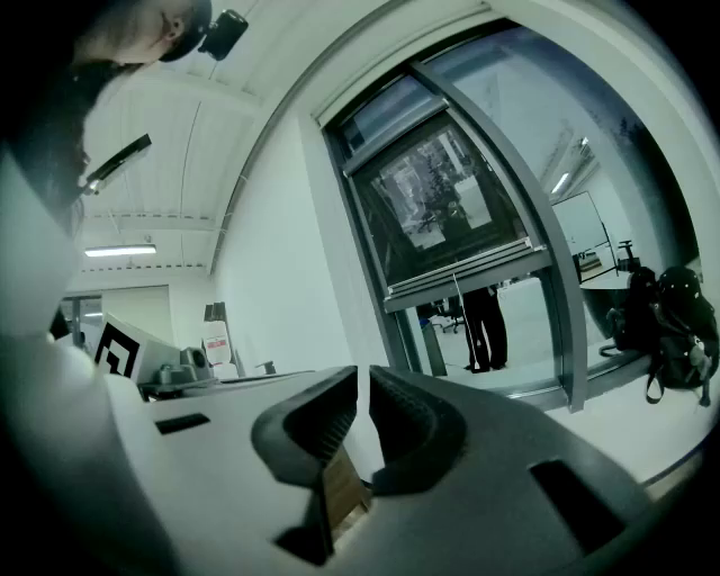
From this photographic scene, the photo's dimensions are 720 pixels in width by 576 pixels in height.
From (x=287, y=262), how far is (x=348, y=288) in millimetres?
395

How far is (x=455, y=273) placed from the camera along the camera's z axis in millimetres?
633

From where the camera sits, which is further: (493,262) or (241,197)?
(241,197)

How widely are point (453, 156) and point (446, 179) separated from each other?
0.115 metres

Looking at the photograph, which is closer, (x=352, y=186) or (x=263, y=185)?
(x=352, y=186)

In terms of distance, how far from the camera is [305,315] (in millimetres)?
798

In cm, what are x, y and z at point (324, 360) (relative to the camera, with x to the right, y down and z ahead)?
(-16.8, 35.4, 73.3)

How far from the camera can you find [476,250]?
0.586m

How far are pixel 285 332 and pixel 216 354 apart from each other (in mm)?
1176

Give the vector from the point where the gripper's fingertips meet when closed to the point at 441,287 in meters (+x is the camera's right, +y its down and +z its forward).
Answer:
(0.346, -0.037, 0.570)

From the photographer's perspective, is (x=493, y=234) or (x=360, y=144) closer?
(x=493, y=234)

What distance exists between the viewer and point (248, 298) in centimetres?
137.8

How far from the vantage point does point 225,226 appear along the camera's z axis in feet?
6.586

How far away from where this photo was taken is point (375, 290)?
0.840 meters

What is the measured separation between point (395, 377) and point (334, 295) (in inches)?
23.33

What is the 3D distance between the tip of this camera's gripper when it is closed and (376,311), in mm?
732

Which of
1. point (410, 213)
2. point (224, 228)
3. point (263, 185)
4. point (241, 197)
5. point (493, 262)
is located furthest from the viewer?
point (224, 228)

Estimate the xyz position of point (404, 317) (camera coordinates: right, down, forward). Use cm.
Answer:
(25.3, 19.9, 96.3)

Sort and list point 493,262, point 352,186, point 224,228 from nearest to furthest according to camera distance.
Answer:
1. point 493,262
2. point 352,186
3. point 224,228

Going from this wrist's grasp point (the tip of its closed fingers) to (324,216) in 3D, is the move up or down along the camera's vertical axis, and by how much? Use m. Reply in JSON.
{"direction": "up", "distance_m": 0.368}

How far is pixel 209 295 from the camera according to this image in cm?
291.5

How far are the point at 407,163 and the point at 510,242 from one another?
1.935 ft

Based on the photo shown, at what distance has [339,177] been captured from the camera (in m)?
0.935

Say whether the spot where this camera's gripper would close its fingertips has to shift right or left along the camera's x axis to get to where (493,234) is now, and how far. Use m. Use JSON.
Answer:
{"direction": "right", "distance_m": 0.511}

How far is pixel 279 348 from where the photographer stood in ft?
3.355

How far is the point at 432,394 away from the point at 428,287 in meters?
0.700

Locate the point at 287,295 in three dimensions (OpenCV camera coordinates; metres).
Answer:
(-0.407, 0.065, 0.896)
